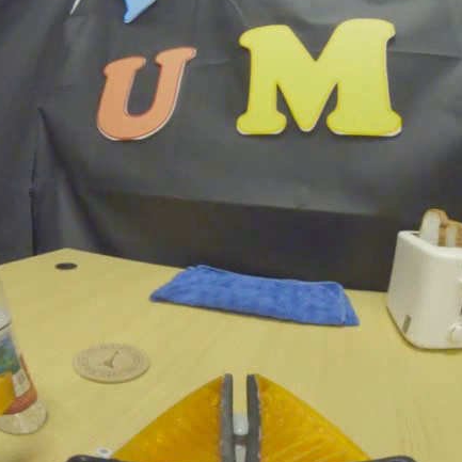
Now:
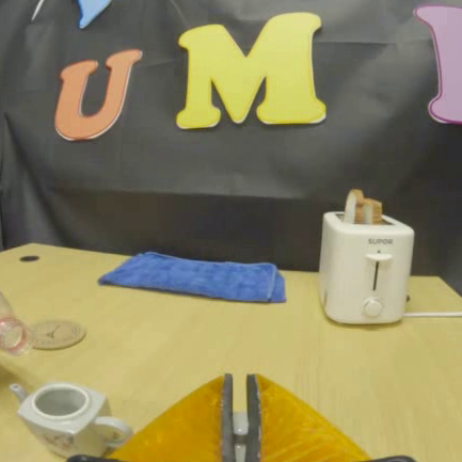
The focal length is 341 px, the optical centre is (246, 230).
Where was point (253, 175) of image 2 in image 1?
[321, 187]
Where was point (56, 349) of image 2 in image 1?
[119, 382]
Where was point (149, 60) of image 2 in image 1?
[204, 59]
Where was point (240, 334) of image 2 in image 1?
[320, 361]
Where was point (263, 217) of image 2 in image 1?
[330, 232]
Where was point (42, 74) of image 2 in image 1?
[82, 68]
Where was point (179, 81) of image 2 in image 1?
[240, 83]
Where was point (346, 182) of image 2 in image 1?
[420, 200]
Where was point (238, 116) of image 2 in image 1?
[306, 124]
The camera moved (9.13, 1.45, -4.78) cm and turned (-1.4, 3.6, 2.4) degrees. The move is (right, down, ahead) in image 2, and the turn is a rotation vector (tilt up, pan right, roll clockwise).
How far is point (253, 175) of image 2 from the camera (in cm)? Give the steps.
Match in image 1: (321, 187)
Lens distortion: too large to triangulate
Depth ≈ 73.3 cm
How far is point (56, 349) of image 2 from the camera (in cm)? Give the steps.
Match in image 1: (119, 382)
Lens distortion: too large to triangulate
Depth ≈ 36.8 cm
